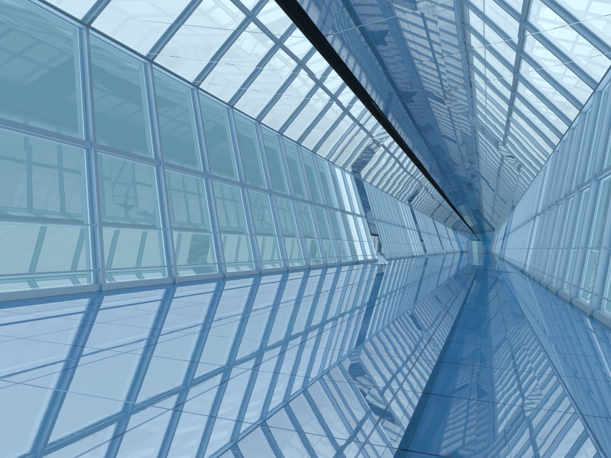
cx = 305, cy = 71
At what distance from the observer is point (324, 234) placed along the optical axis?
3529cm

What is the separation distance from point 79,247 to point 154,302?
136 feet

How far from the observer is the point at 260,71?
9.76 m

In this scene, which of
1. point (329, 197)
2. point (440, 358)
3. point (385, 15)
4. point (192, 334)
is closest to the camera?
point (440, 358)

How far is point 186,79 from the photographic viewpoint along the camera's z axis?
40.1 feet

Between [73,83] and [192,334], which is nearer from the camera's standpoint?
[192,334]

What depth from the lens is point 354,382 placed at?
127 inches

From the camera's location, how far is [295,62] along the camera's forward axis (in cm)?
850

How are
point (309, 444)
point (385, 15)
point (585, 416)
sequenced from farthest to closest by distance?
point (385, 15)
point (585, 416)
point (309, 444)

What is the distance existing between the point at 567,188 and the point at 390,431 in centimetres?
1253

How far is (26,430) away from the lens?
7.32 ft

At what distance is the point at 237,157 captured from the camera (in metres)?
14.2

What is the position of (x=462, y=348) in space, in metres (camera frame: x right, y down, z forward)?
(1.39, 2.46, 4.48)

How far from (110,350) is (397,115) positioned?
8.49 meters

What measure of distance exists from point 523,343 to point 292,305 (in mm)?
3106

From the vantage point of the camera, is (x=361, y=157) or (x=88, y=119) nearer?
(x=88, y=119)

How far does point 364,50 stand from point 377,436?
18.9ft

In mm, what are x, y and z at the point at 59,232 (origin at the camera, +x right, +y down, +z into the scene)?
(-21289, 13934, 43802)

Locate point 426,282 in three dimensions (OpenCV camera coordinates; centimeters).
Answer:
(295, 513, 1226)

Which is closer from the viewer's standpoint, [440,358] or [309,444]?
[309,444]

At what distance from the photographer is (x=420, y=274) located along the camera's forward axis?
52.6 feet

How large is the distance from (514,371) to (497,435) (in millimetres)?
1485

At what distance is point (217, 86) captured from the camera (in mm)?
12271
